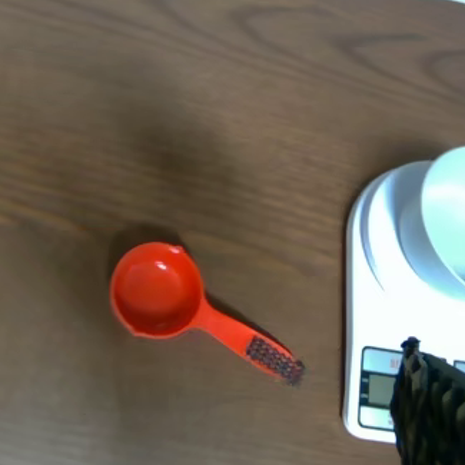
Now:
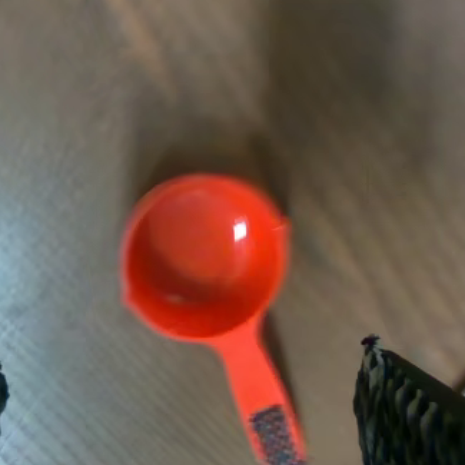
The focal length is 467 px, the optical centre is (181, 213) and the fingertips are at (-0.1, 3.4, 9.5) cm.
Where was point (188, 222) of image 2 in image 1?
[140, 284]
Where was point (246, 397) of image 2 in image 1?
[233, 343]
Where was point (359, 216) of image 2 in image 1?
[221, 223]
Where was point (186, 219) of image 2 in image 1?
[138, 284]
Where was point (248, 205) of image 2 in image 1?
[156, 253]
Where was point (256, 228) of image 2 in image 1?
[169, 260]
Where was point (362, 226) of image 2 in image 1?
[227, 226]
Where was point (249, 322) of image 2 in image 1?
[202, 304]
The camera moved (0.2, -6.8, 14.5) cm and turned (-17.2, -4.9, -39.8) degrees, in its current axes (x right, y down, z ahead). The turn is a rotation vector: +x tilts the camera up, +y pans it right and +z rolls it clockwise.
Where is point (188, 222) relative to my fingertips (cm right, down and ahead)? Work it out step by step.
In image 1: (140, 284)
Lens distortion: small
Without the rotation = (140, 284) rotated by (17.2, 4.9, 39.8) degrees = (188, 124)
Disparity in y = 124 − 222 = -98 px
Pixels from centre = 124 − 213 = -89 px
Depth = (focal length × move down − pixels from centre × move ahead) / disparity = (467 × (-6.8) − (-89) × 14.5) / (-98) = (-3175.6 − (-1290.5)) / (-98) = -1885.1 / (-98) = 19.2 cm
Right of the camera = (x − centre x) × depth / focal length = (188 − 181) × 19.2 / 467 = 0.3 cm
Down from the camera = (y − centre y) × depth / focal length = (222 − 213) × 19.2 / 467 = 0.4 cm
Offset = (right, down, depth) − fingertips = (0.3, 0.4, 19.2) − (-0.1, 3.4, 9.5) = (0.4, -3.0, 9.7) cm
Between the fingers? no
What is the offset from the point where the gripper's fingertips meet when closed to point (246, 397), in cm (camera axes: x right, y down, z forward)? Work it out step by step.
In image 1: (233, 343)
Lens distortion: small
Without the rotation = (233, 343) rotated by (17.2, 4.9, 39.8) degrees = (222, 227)
Disparity in y = 227 − 397 = -170 px
Pixels from centre = 227 − 213 = 14 px
Depth = (focal length × move down − pixels from centre × move ahead) / disparity = (467 × (-6.8) − 14 × 14.5) / (-170) = (-3175.6 − 203) / (-170) = -3378.6 / (-170) = 19.9 cm
Right of the camera = (x − centre x) × depth / focal length = (246 − 181) × 19.9 / 467 = 2.8 cm
Down from the camera = (y − centre y) × depth / focal length = (397 − 213) × 19.9 / 467 = 7.8 cm
Offset = (right, down, depth) − fingertips = (2.8, 7.8, 19.9) − (-0.1, 3.4, 9.5) = (2.9, 4.4, 10.4) cm
Between the fingers? no
